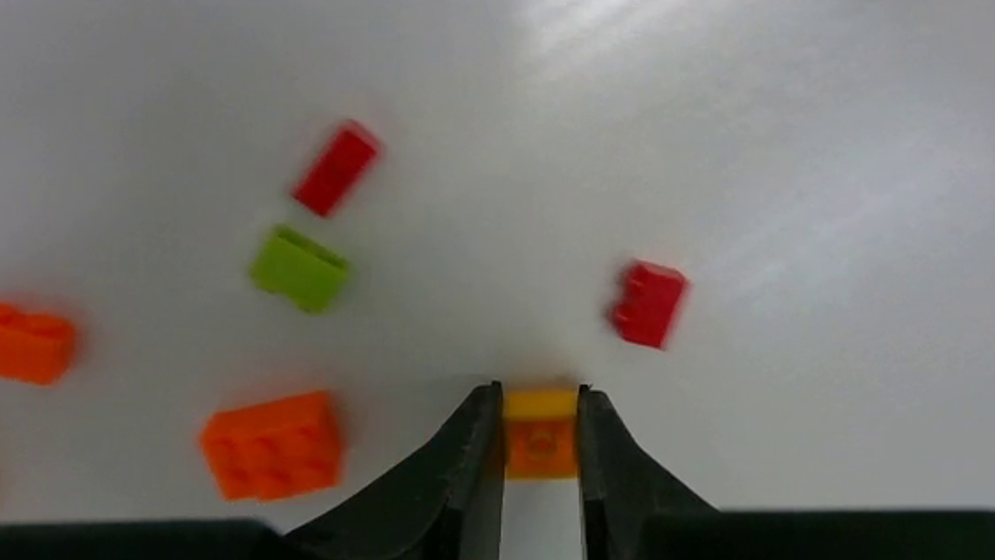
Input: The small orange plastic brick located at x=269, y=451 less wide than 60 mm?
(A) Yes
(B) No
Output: (A) Yes
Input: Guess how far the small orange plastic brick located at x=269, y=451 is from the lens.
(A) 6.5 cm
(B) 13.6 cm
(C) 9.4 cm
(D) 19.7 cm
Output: (B) 13.6 cm
